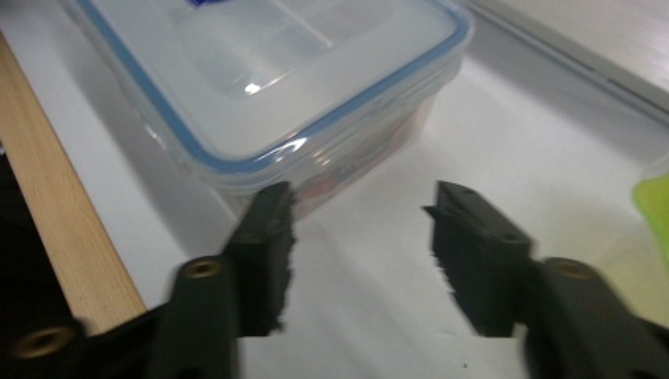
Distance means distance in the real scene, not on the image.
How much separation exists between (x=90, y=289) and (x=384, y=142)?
15.4cm

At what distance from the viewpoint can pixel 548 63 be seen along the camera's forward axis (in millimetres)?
219

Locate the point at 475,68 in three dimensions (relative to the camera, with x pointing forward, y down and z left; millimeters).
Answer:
(218, -78, -91)

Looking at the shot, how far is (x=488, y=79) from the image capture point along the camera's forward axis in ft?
0.700

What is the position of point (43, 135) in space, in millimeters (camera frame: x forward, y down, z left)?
(195, -32, 166)

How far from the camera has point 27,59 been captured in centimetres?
22.1

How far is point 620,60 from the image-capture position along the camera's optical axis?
200 millimetres

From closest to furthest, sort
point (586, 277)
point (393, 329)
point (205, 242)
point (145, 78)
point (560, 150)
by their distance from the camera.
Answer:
point (586, 277) → point (145, 78) → point (393, 329) → point (205, 242) → point (560, 150)

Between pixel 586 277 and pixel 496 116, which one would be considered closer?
pixel 586 277

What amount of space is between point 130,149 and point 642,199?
0.225m

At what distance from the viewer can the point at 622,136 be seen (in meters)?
0.191

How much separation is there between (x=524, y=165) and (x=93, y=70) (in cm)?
26.6

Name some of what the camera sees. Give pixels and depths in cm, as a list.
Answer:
- desk (54,237): 16.6 cm
- green lid (654,206): 9.8 cm

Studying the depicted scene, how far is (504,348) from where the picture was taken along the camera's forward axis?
0.455 feet

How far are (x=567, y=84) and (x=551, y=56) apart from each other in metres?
0.024

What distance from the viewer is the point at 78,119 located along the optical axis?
19.9 cm

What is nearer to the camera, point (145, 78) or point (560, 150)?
point (145, 78)

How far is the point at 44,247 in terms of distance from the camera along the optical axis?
175 millimetres
